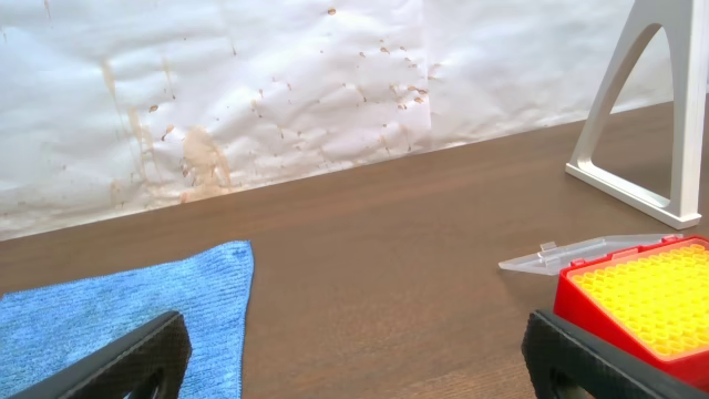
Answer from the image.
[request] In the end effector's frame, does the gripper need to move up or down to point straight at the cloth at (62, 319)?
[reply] down
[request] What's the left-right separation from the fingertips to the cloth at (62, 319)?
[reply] left by 12.3 in
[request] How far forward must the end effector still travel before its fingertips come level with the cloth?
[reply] approximately 7.4 in
